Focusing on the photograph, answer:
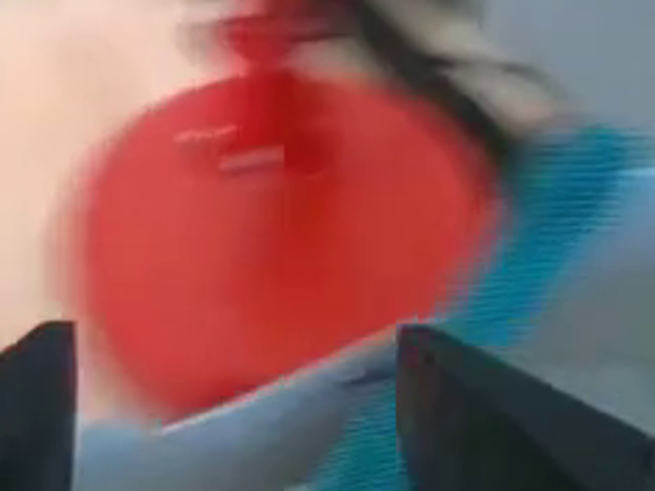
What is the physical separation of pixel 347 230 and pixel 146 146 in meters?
0.080

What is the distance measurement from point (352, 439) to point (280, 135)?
0.098 m

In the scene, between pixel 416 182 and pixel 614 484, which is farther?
pixel 416 182

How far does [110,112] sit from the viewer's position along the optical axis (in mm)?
377

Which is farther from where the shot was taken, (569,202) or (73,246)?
(73,246)

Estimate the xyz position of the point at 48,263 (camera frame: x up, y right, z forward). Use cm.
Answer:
(-0.7, -10.4, 32.9)

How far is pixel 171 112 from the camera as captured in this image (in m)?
0.331

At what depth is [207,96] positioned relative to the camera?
0.335 meters

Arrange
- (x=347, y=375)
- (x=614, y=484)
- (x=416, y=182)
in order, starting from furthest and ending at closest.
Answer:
(x=416, y=182), (x=347, y=375), (x=614, y=484)

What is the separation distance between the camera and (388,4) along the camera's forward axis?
1.284 feet

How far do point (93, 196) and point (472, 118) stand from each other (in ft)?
0.452

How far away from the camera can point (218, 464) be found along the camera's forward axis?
9.10 inches

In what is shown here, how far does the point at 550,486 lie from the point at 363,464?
0.155 metres

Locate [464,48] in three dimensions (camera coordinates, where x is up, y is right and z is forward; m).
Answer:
(0.078, 0.052, 0.376)

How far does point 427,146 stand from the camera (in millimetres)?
320

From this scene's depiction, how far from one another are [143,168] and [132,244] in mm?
33

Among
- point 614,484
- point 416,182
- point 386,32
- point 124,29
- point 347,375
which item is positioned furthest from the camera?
point 124,29

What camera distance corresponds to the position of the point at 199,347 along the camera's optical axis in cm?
27.4

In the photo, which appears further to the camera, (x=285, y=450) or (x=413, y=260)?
(x=413, y=260)

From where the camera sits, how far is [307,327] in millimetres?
277

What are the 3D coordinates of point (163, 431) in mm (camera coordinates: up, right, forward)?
(-45, -40, 220)

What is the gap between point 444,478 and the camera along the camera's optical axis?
9.7 centimetres

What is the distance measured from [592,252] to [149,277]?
130 mm
